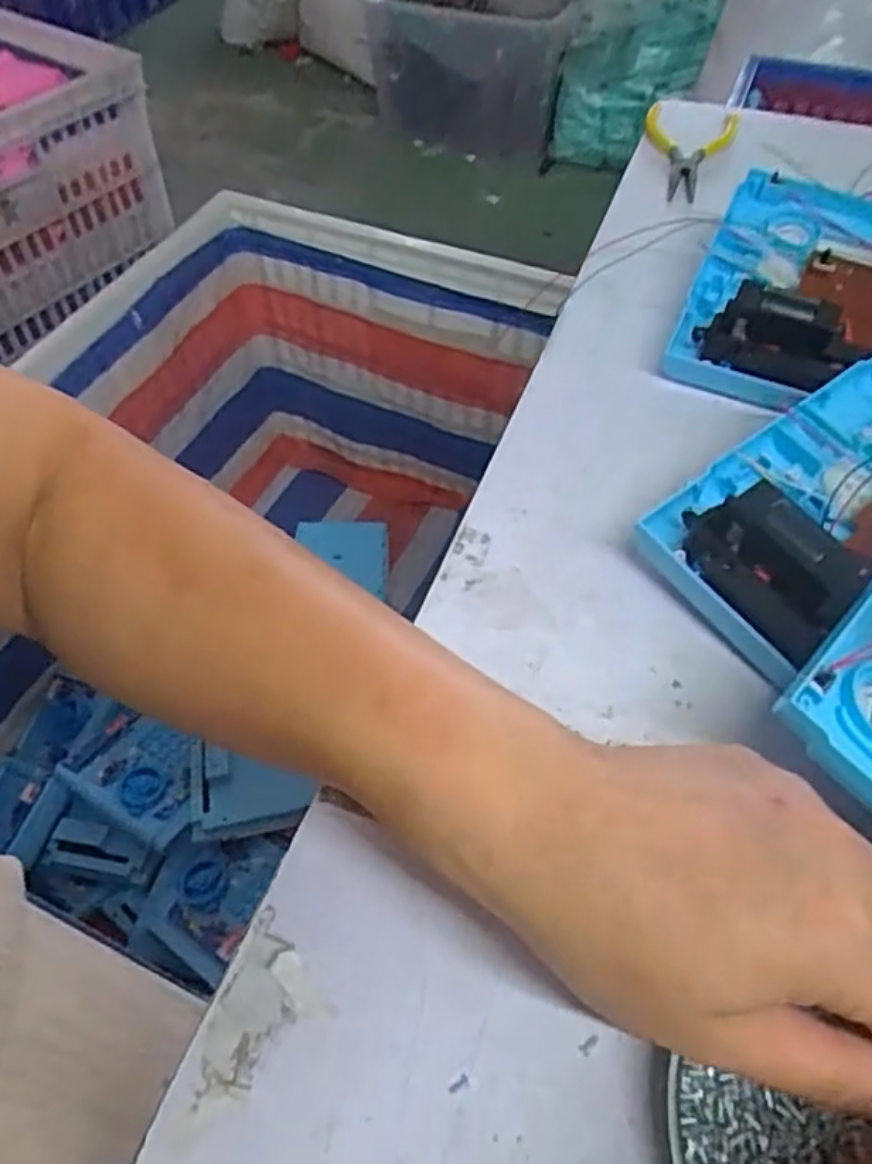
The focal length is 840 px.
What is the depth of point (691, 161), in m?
0.60
